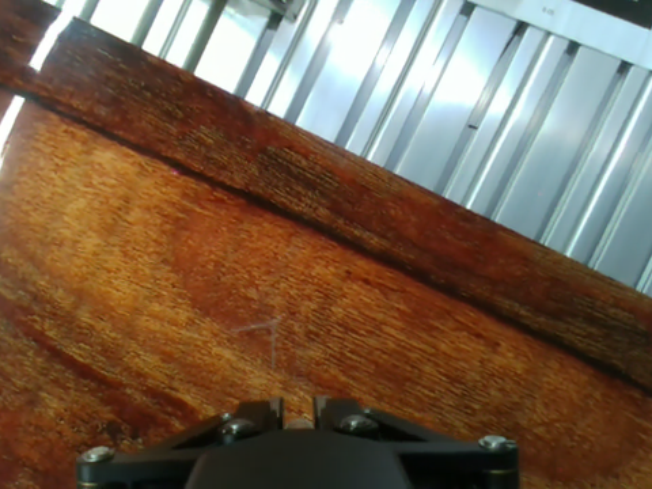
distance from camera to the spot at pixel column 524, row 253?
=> 0.446 meters or so.
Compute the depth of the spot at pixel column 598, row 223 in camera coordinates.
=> Roughly 0.450 meters.
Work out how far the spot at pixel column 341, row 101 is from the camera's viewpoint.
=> Its depth is about 0.438 meters.
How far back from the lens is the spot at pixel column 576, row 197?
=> Somewhere near 0.449 meters.
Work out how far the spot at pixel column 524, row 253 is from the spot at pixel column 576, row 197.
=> Around 0.055 meters, point to point.
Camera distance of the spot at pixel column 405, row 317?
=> Close to 0.444 meters.
